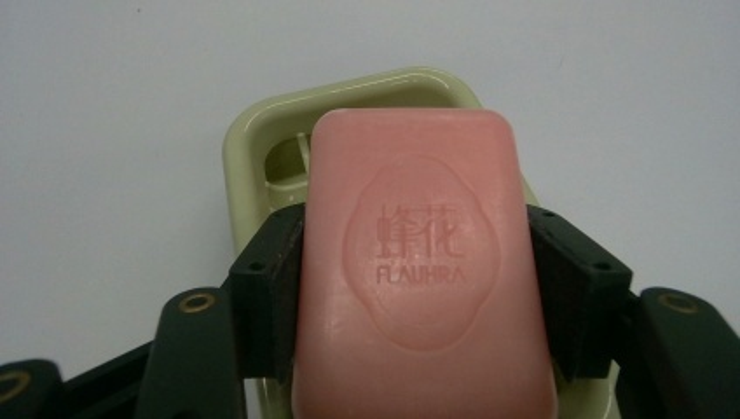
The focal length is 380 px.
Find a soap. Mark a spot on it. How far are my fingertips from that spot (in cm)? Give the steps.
Where the fingertips would meet: pixel (402, 234), depth ≈ 11.4 cm
Soap: pixel (423, 341), depth ≈ 7.2 cm
Ahead = object depth − fingertip depth = 7.2 − 11.4 = -4.2 cm
Right of the fingertips ≈ 0.0 cm
Down from the fingertips ≈ 1.8 cm
Total distance = √(ahead² + right² + down²) = √((-4.2)² + 0.0² + 1.8²) = 4.6 cm
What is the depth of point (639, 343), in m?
0.064
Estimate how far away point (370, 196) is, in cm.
8.3
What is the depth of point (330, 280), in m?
0.077
